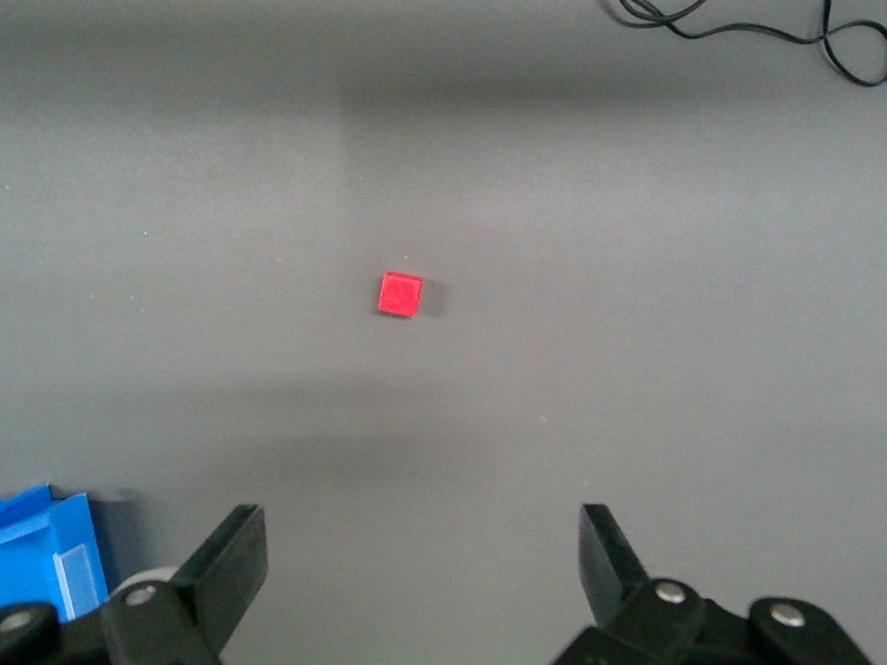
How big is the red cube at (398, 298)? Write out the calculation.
Real size ≈ 4.1 cm
Opposite edges: (396, 315), (403, 274)
Size in pixels = √((403 − 396)² + (315 − 274)²) = 42 px
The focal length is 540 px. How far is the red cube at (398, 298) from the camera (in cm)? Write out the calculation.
Depth = focal length × real size ÷ size in pixels = 540 × 4.1 ÷ 42 = 52.7 cm
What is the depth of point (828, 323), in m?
0.539
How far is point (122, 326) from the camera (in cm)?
56.7
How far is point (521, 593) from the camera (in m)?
0.605
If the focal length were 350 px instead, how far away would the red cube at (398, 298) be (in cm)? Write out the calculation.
Depth = focal length × real size ÷ size in pixels = 350 × 4.1 ÷ 42 = 34.2 cm
